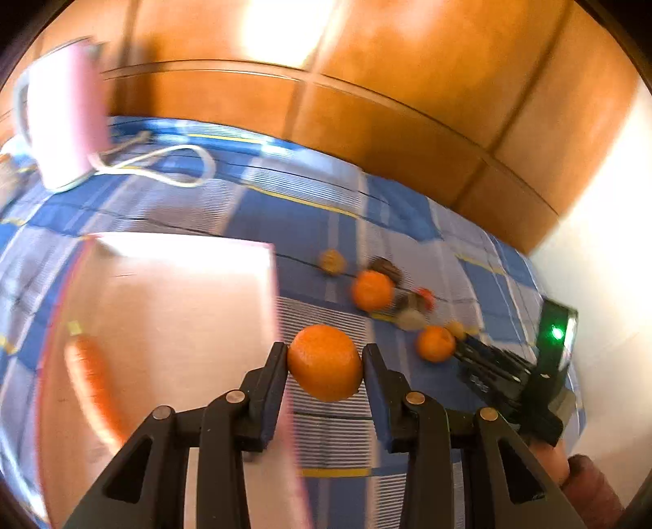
The spot at pixel <376, 397> lies at roughly 8.4 centimetres from the camera.
The camera is separated from the spot at pixel <351, 335> by 23.0 centimetres.
A string stretched from the spot at pixel <376, 397> to the spot at pixel <317, 426> would measure 10.8 centimetres.
How much farther the spot at pixel <480, 288> is than the spot at pixel <448, 304> from the camera: 5.2 centimetres.
The additional distance from the camera to the spot at pixel <525, 197>, beyond the spot at pixel <317, 426>, is 27.4 centimetres.
Looking through the camera, the spot at pixel <333, 280> is about 26.6 centimetres away.
The distance of the spot at pixel <333, 280> from the spot at pixel <448, 304> is about 16.3 centimetres.
